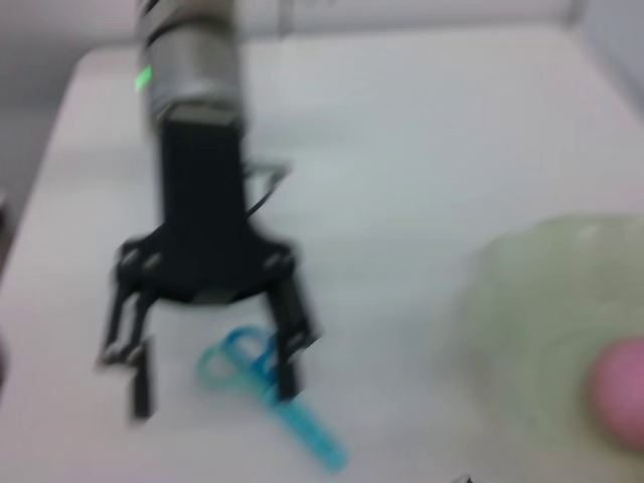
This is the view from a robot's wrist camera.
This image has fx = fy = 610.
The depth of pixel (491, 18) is 83.7 centimeters.
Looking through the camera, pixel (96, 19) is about 69.2 centimeters away.
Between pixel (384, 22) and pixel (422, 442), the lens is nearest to pixel (422, 442).
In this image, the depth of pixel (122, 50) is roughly 75.5 centimeters.
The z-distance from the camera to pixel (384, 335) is 44.9 centimeters.
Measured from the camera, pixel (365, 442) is 39.3 centimeters away.
